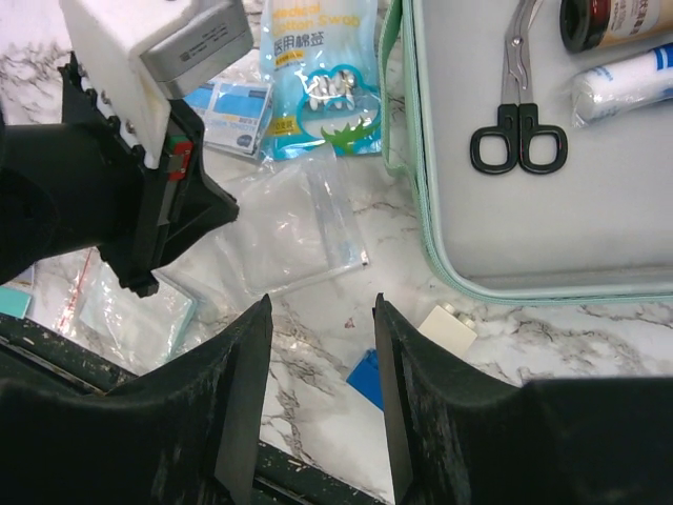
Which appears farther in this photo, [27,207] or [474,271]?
[474,271]

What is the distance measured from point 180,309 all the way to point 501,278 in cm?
23.6

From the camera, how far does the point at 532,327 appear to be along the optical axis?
0.282 metres

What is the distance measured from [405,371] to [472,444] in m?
0.036

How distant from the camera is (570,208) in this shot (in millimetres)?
272

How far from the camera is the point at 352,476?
29.8cm

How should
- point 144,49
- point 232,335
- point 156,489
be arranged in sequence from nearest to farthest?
point 156,489, point 232,335, point 144,49

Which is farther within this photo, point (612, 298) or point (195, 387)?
point (612, 298)

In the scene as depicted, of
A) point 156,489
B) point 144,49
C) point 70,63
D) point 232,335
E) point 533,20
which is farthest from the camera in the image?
point 533,20

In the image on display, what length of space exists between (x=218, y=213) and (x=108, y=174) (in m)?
0.098

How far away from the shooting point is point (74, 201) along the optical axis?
0.165 meters

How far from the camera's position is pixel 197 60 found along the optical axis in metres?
0.147

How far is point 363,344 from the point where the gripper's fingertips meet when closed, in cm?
15.9

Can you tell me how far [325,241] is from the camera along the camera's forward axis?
12.06 inches

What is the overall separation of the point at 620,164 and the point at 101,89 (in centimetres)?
30.0

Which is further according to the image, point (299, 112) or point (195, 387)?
point (299, 112)

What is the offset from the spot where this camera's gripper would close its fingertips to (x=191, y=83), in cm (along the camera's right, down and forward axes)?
(-4.9, -8.3, 0.3)

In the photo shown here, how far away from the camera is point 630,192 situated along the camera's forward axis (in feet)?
0.875

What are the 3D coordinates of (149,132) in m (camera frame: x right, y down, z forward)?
(-0.072, -0.047, 0.156)

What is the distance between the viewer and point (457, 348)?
0.258 m

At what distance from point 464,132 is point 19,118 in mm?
371

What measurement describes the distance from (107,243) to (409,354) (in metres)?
0.166

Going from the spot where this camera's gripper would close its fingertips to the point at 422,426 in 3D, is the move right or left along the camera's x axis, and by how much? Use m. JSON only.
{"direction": "right", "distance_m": 0.020}

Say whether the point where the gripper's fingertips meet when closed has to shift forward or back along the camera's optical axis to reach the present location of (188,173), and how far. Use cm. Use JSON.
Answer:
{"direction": "forward", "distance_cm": 3.6}

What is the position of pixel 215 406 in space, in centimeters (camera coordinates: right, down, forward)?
(-2.5, 3.1, 8.4)

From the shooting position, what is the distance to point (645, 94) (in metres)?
0.244

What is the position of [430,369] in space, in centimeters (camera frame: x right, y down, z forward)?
(1.9, 2.4, 8.4)
